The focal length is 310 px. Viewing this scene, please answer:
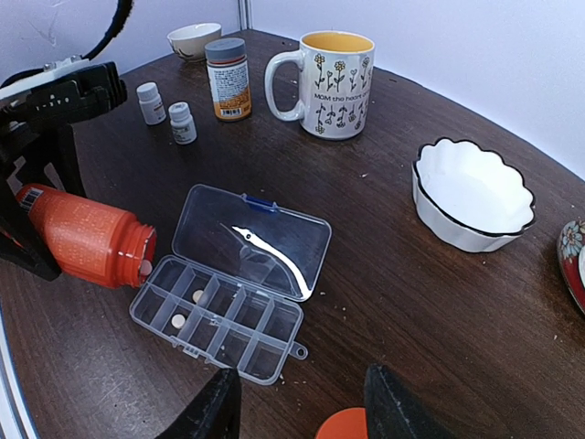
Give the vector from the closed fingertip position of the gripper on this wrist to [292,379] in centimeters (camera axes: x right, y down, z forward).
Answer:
(-0.5, 6.1, 10.9)

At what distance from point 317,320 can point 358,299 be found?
38 millimetres

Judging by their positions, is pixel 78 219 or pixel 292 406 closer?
pixel 78 219

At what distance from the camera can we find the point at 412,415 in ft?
0.201

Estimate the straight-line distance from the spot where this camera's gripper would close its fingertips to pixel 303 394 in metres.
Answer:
0.123

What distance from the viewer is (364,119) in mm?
378

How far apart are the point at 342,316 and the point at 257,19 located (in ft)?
2.650

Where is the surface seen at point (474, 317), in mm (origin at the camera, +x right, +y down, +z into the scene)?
(151, 85, 225)

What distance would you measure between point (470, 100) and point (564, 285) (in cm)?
36.4

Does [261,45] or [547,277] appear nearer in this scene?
[547,277]

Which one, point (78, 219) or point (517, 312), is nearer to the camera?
point (78, 219)

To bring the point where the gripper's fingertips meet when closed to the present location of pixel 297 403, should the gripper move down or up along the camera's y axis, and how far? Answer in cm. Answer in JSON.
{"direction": "down", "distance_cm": 7.5}

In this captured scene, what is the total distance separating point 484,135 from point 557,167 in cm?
13.7

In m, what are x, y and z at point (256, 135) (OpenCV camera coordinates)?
(-0.053, -0.105, 0.389)

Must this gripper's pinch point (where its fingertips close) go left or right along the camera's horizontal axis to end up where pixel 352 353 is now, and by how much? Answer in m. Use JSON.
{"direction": "right", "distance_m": 0.039}

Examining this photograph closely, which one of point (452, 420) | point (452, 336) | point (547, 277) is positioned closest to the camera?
point (452, 420)

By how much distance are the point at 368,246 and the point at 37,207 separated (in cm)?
26.3

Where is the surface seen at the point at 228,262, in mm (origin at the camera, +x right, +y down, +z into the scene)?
(-60, 39, 266)

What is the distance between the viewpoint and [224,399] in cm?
7.5

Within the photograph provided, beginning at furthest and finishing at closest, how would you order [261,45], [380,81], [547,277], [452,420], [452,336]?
1. [261,45]
2. [380,81]
3. [547,277]
4. [452,336]
5. [452,420]

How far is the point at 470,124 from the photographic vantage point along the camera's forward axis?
1.389ft

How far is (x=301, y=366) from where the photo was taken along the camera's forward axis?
0.208 metres

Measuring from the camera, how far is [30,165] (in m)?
0.148

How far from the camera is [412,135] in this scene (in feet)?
1.291

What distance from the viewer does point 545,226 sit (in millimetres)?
290

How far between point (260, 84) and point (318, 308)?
39.8 cm

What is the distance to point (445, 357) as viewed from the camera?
20.6 centimetres
